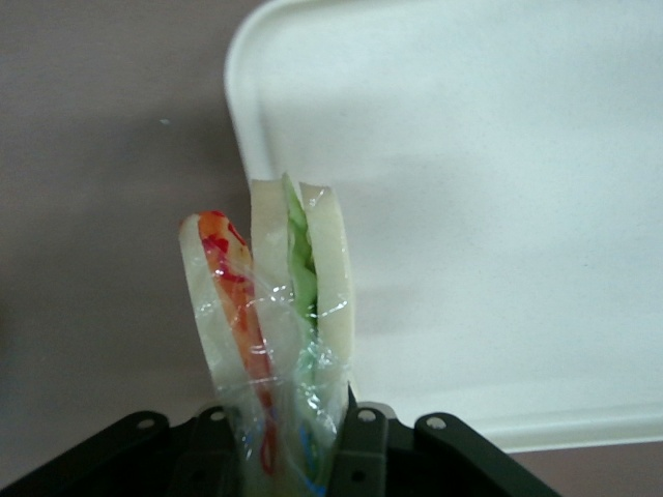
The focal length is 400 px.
- the surface at column 609, row 326 range from camera (m): 0.228
- the sandwich at column 275, row 300 depth (m): 0.121
- distance camera to the cream tray at column 497, row 207 (m): 0.202
- which nearer the surface at column 370, row 343 or the surface at column 318, row 476: surface at column 318, row 476
